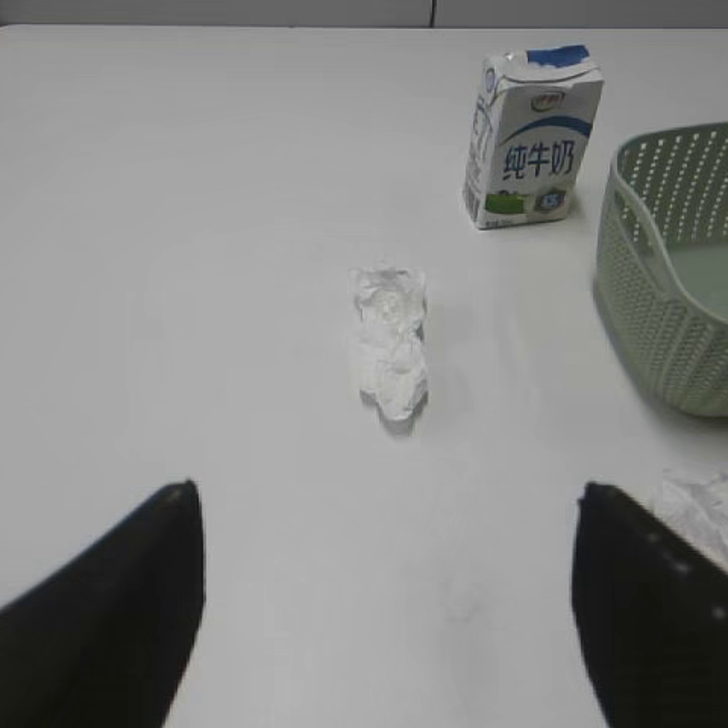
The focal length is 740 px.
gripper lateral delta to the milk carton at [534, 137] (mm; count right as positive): 93
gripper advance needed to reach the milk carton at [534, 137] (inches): 14
